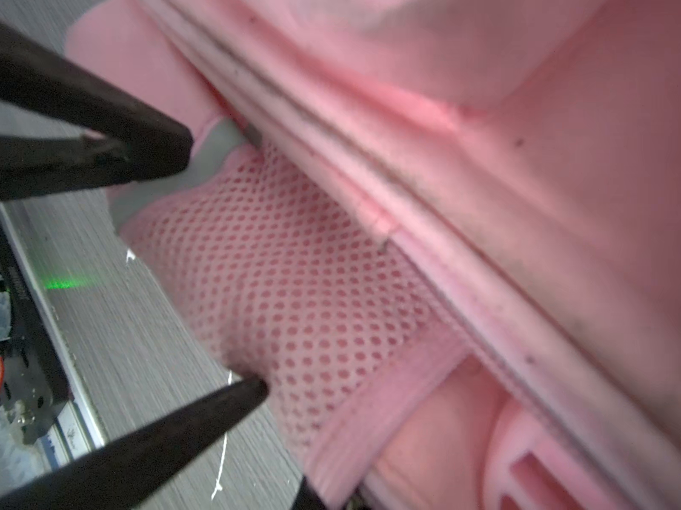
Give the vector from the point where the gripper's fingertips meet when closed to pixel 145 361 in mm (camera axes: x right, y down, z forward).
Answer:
(-122, 10, 86)

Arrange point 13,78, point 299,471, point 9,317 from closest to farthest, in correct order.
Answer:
point 13,78 < point 299,471 < point 9,317

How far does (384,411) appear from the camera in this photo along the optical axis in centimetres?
6.2

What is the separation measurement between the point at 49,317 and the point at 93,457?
25.0 centimetres

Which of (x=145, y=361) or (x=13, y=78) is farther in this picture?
(x=145, y=361)

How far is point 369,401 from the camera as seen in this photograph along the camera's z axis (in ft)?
0.206

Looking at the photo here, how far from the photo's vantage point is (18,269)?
24.1cm

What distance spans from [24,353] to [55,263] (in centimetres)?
6.9

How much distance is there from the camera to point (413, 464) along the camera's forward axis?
0.058 metres

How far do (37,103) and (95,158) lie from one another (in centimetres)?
2.2

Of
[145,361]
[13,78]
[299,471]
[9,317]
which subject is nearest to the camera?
[13,78]

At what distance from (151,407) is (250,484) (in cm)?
8.0

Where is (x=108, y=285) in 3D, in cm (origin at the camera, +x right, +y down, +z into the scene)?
(-15.5, 1.9, 19.6)

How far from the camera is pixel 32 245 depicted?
24.0 cm

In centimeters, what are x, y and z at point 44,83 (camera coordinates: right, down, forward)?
(-5.3, -2.9, 5.3)

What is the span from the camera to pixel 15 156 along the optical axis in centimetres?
6.4

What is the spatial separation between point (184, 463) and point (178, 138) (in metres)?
0.072

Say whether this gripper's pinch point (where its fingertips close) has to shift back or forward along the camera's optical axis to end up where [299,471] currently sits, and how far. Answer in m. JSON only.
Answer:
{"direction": "forward", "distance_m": 0.039}

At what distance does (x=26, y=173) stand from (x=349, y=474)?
0.300 feet

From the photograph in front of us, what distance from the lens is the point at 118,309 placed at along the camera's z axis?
0.191 metres

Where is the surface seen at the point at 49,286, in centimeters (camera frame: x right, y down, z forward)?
(-22.6, 2.3, 22.9)

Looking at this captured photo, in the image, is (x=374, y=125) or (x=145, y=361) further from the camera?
(x=145, y=361)

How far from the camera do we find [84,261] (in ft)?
0.682

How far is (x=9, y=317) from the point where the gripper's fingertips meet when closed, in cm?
29.1

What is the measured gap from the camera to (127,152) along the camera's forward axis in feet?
0.248

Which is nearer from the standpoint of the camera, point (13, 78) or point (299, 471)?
point (13, 78)
